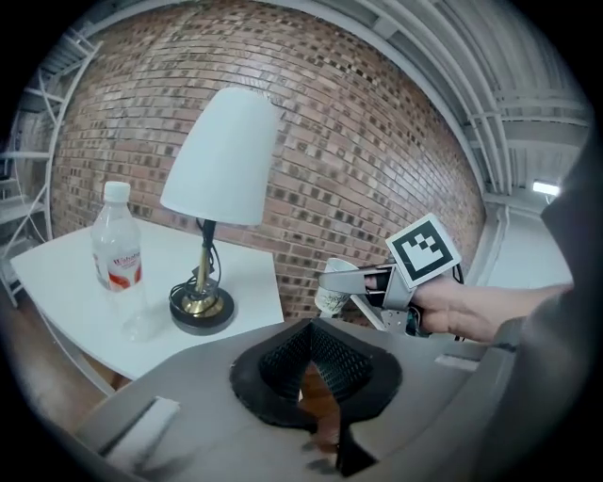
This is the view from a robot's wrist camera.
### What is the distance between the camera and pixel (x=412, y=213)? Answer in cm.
88.9

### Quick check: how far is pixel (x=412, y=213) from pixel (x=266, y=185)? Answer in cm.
109.6

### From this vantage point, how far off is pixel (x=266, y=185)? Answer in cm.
20.1

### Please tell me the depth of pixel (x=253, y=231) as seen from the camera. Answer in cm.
64.7

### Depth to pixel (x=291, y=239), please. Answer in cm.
70.9

